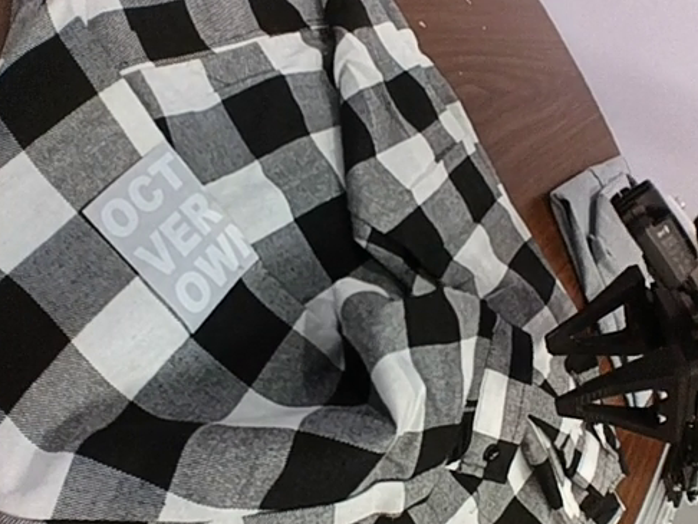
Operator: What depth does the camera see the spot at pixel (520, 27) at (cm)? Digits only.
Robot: 50.4
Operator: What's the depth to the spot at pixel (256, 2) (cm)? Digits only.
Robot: 26.6
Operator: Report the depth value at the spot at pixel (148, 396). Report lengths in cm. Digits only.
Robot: 17.9
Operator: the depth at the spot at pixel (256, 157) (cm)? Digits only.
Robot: 24.9
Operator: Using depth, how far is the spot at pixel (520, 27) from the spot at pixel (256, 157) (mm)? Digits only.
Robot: 419
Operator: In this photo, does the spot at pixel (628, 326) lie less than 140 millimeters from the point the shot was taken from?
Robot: no
